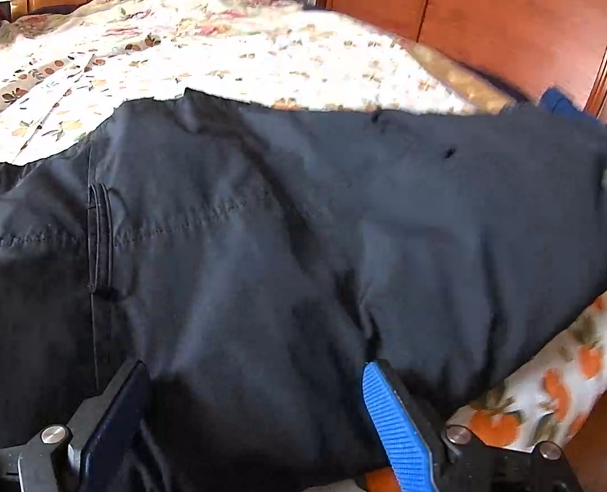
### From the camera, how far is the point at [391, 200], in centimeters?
18.1 cm

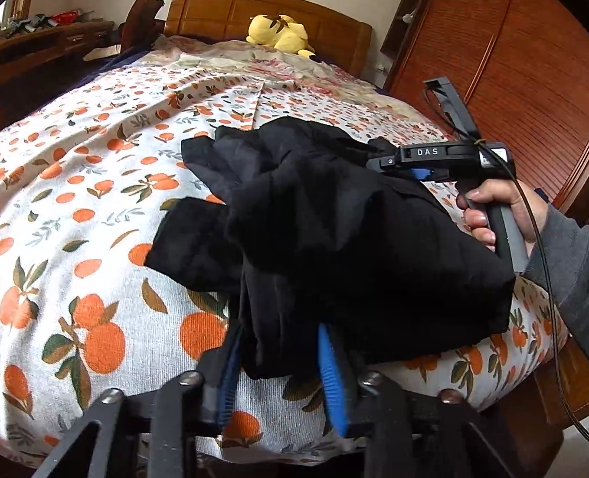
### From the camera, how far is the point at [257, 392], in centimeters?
11.3 cm

